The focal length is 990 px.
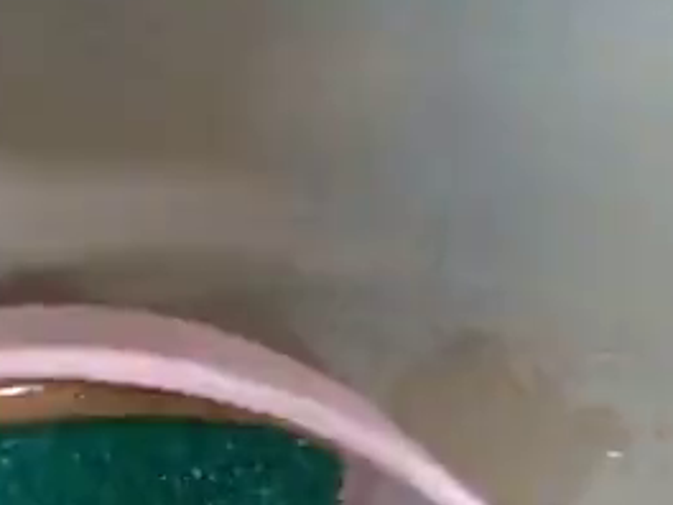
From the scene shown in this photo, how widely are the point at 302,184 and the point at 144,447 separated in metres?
0.048

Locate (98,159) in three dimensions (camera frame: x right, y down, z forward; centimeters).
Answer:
(-3.5, -1.3, 14.2)

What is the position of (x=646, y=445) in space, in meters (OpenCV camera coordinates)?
(0.050, 0.032, 0.170)

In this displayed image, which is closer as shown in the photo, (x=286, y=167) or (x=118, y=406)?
(x=118, y=406)

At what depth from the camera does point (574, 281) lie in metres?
0.158

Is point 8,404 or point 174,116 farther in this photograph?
point 174,116

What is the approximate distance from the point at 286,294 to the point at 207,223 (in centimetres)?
1.7

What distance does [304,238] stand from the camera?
0.150 m

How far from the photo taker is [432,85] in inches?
5.72

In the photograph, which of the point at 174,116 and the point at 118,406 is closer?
the point at 118,406

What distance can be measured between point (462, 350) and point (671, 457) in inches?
1.65

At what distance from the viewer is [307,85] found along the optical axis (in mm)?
143

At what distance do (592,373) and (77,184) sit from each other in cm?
8.6

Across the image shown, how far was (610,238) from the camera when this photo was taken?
15.7 cm

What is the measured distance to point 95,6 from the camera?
13.5 centimetres

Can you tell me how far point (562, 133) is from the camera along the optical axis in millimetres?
150

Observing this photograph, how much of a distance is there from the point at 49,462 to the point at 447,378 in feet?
0.228

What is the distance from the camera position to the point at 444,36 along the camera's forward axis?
0.143 m

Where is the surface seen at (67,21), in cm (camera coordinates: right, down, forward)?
(-3.7, -3.2, 13.5)

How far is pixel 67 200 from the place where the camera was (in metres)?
0.143

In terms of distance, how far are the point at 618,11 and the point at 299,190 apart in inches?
1.93
